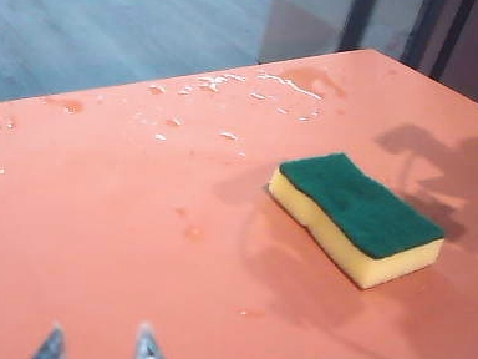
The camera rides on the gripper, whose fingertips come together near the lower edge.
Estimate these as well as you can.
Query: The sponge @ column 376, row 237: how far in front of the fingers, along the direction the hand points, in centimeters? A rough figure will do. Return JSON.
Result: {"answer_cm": 22}
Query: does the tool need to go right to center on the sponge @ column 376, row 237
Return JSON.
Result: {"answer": true}
